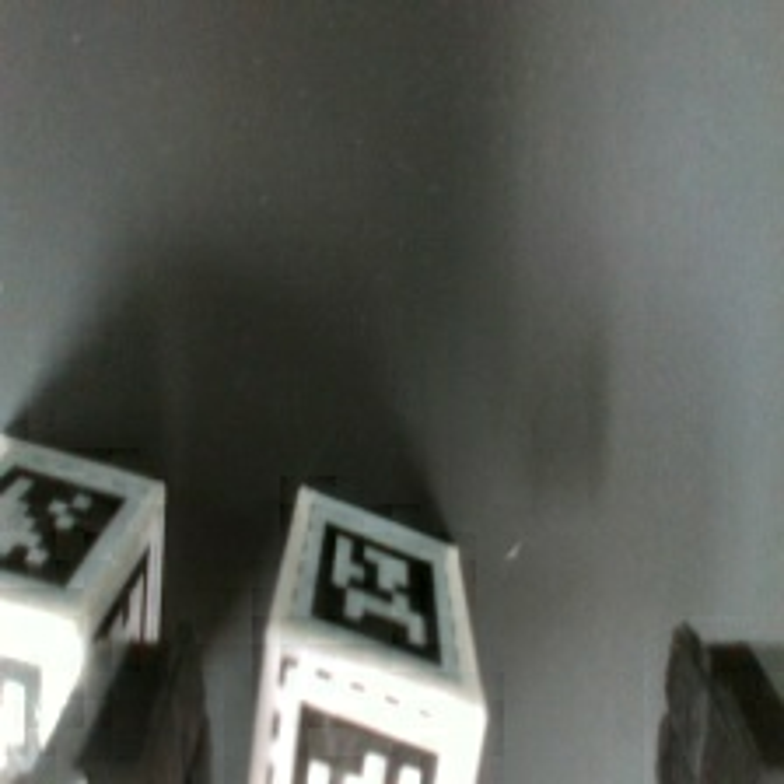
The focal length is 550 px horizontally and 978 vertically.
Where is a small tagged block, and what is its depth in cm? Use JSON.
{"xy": [372, 677], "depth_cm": 7.5}
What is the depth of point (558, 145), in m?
0.094
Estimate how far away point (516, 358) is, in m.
0.099
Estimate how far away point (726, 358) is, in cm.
10.0
